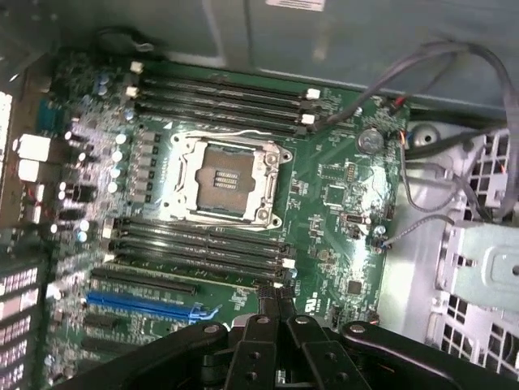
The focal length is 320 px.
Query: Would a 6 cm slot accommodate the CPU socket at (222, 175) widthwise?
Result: no
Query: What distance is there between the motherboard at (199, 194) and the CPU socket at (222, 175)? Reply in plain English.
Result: The CPU socket at (222, 175) lies at a distance from the motherboard at (199, 194) of about 2.6 cm.
